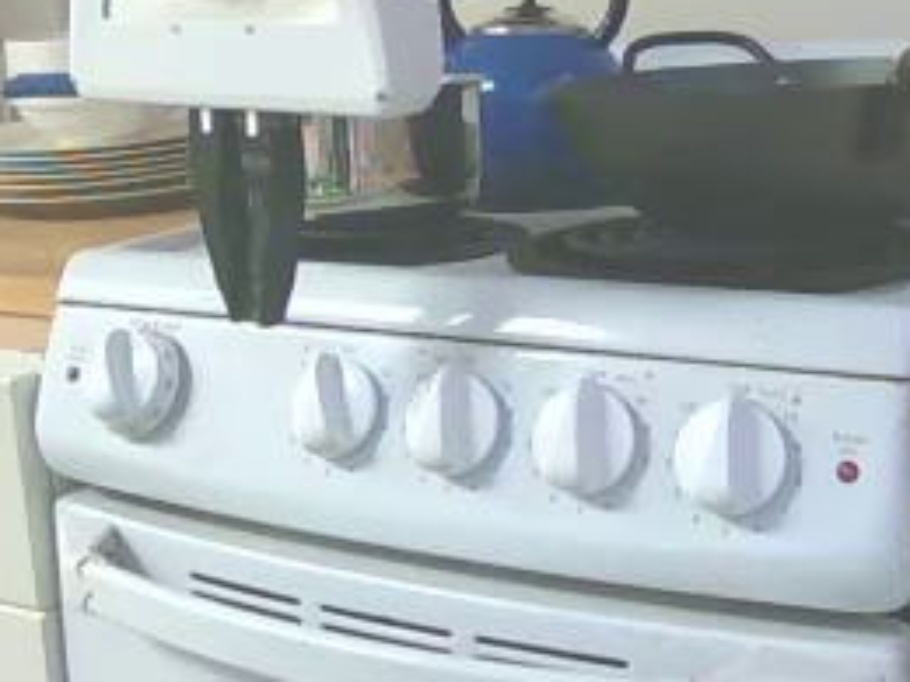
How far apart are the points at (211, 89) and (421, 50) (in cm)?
10.6
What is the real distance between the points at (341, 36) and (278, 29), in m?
0.035
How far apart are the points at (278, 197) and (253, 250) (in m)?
0.026
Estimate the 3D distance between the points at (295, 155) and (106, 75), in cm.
10.4
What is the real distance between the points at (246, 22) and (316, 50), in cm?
4.1
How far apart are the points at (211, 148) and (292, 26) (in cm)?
8.1
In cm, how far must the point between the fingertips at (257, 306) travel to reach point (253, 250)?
3.3
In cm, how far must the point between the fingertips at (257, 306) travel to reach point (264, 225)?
4.5
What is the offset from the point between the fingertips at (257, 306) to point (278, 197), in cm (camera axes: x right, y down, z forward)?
1.3, -5.1, -1.9
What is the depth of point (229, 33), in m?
0.603
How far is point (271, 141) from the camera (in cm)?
60.8
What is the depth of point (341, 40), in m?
0.568
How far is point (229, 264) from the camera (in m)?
0.630
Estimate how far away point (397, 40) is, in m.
0.557
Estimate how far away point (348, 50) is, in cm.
56.6
